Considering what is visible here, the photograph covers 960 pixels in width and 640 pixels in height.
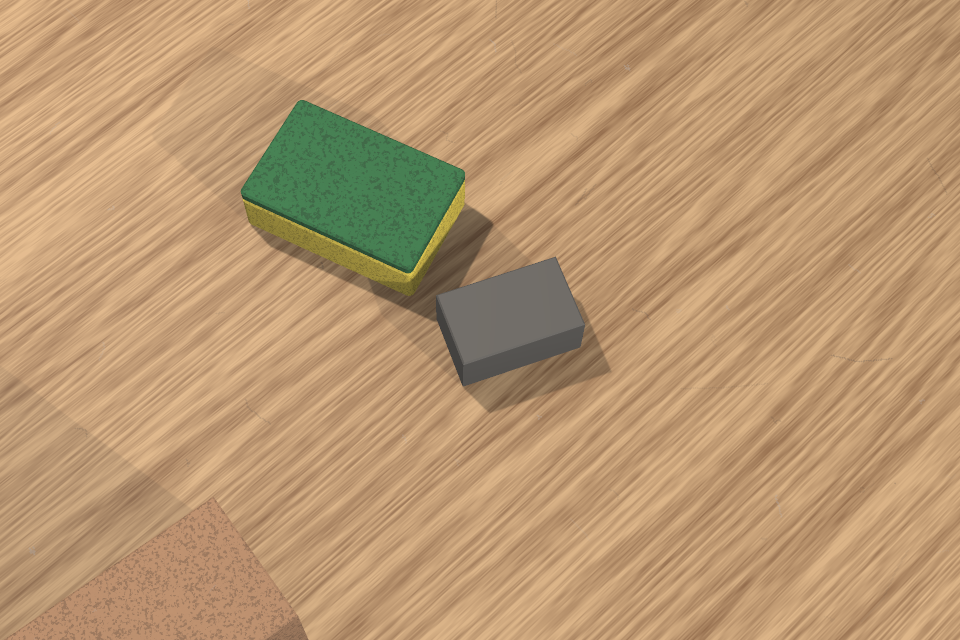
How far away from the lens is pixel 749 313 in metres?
0.679

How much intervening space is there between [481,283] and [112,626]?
0.221m

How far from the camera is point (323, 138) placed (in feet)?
2.224

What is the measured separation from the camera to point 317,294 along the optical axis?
679mm

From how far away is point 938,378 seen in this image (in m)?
0.668

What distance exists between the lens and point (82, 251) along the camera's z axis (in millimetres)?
686

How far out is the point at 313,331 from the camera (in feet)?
2.203

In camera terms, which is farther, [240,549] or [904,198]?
[904,198]

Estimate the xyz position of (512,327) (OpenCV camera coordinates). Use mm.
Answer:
(15, 3, 644)

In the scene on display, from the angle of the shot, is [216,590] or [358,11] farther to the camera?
[358,11]

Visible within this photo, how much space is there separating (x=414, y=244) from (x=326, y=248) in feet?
0.150

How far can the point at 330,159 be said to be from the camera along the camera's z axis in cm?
67.3

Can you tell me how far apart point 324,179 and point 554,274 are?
11.6 cm

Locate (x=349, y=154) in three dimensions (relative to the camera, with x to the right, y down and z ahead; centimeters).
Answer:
(-6.1, -7.8, 67.4)

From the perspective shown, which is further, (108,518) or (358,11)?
(358,11)

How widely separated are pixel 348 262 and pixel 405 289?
0.099 feet

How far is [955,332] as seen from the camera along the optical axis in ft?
2.223

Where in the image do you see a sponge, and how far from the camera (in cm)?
[354,196], 66.5 cm
